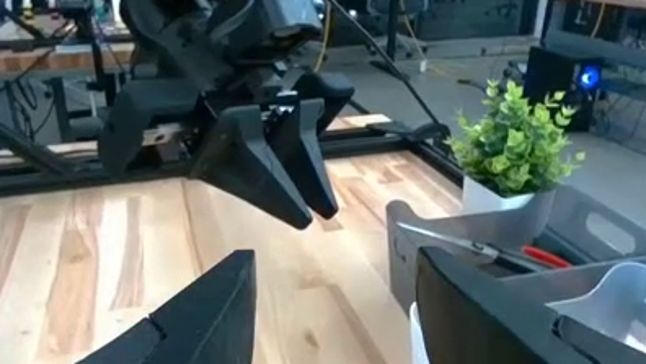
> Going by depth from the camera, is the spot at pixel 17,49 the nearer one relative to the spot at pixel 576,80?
Yes.
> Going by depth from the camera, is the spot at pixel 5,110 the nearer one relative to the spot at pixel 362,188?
No.
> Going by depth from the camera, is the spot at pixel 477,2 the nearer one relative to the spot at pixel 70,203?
No.
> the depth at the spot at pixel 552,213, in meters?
0.54 metres.
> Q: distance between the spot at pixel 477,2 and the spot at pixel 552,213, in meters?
4.98 metres.
